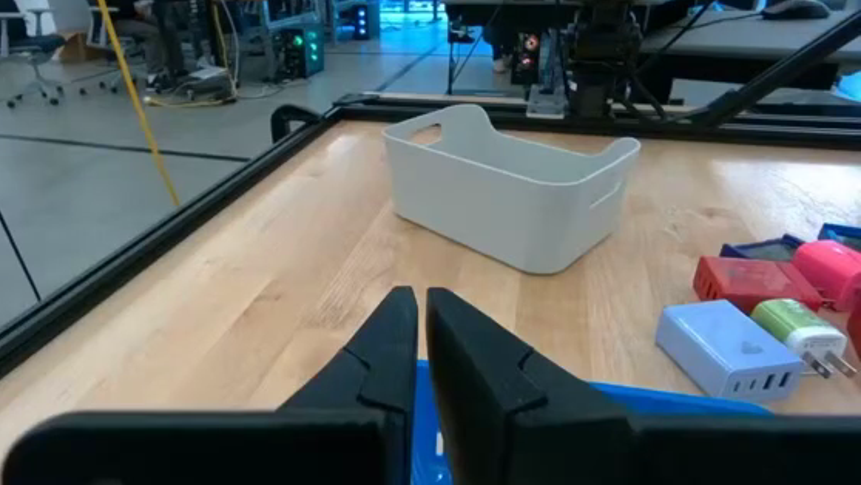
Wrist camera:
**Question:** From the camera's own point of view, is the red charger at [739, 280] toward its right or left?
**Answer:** right

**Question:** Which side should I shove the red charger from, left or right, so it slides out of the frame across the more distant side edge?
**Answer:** right

